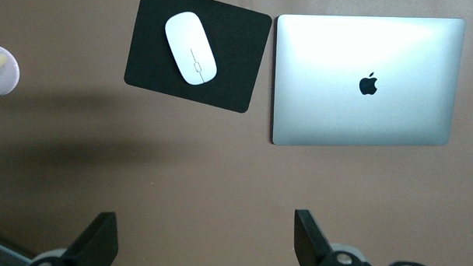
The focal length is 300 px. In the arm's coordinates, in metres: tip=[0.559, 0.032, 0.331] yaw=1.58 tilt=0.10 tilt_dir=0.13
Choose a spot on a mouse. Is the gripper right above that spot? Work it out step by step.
Mouse: pixel (185, 32)
Going straight down, the gripper lands at: (217, 104)
Offset right in the picture ≈ -0.045 m
Offset up in the picture ≈ 0.114 m
Picture right, in the arm's axes = (cos(yaw), sin(yaw)) = (cos(1.58), sin(1.58)) = (-0.009, 1.000)
Picture up, in the arm's axes = (-sin(yaw), cos(yaw)) = (-1.000, -0.009)
Move = offset right * picture right + offset up * picture up = -0.045 * (-0.009, 1.000) + 0.114 * (-1.000, -0.009) = (-0.114, -0.046) m
Goal = tip + move = (0.559, 0.032) + (-0.114, -0.046) = (0.445, -0.014) m
Length of the move = sqrt((-0.114)^2 + (-0.046)^2) = 0.123 m
Lined up (within 0.02 m)? 0.123 >= 0.02, so no
